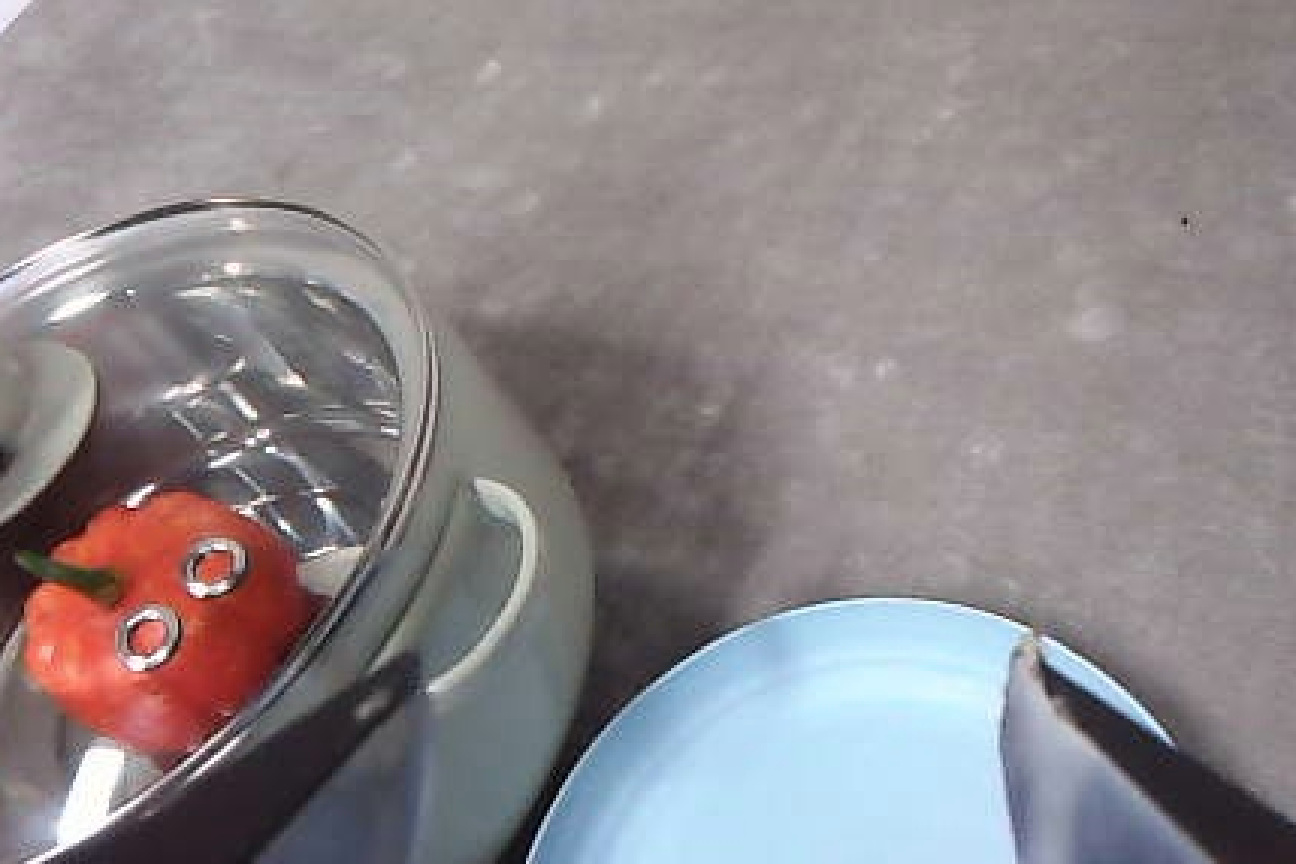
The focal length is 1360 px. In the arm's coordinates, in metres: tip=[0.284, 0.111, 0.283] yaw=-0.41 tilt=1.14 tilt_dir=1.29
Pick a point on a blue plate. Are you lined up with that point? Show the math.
Blue plate: pixel (771, 859)
Going straight down, the gripper lands: below the image
Gap right in the image: about -0.053 m
Gap up in the image: about 0.109 m
Image right, in the arm's axes = (cos(yaw), sin(yaw)) = (cos(-0.41), sin(-0.41)) = (0.917, -0.399)
Image up, in the arm's axes = (-sin(yaw), cos(yaw)) = (0.399, 0.917)
Move = gap right * image right + gap up * image up = -0.053 * (0.917, -0.399) + 0.109 * (0.399, 0.917) = (-0.005, 0.121) m
Goal = tip + move = (0.284, 0.111) + (-0.005, 0.121) = (0.279, 0.232) m
Distance to move = sqrt((-0.005)^2 + 0.121^2) = 0.121 m
Lined up (within 0.02 m)? 0.121 >= 0.02, so no
